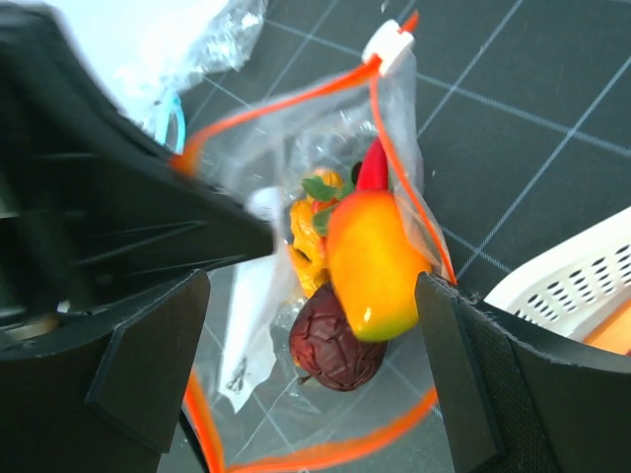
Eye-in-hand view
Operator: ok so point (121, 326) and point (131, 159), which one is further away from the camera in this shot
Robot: Point (131, 159)
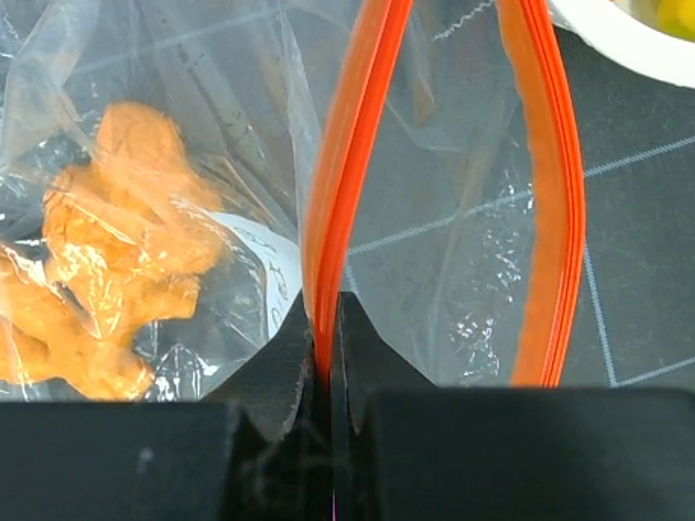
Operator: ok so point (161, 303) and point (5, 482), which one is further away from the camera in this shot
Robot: Point (161, 303)
